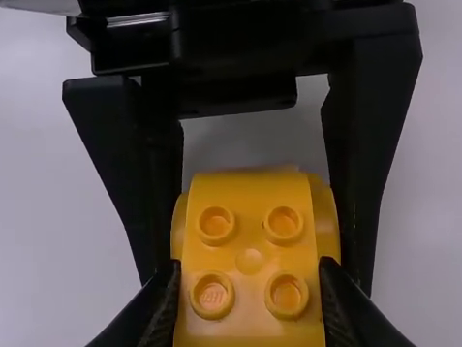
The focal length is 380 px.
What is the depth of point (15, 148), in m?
0.188
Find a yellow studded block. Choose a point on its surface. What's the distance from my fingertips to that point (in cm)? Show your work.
Where the fingertips would meet: pixel (251, 281), depth ≈ 9.5 cm
Yellow studded block: pixel (253, 230), depth ≈ 9.5 cm
Ahead = object depth - fingertip depth = 9.5 - 9.5 = 0.0 cm
Right of the fingertips ≈ 0.0 cm
Down from the fingertips ≈ -1.3 cm
Total distance = √(ahead² + right² + down²) = √(0.0² + 0.0² + (-1.3)²) = 1.3 cm
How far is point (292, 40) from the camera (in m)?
0.099
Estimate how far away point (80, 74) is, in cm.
21.3
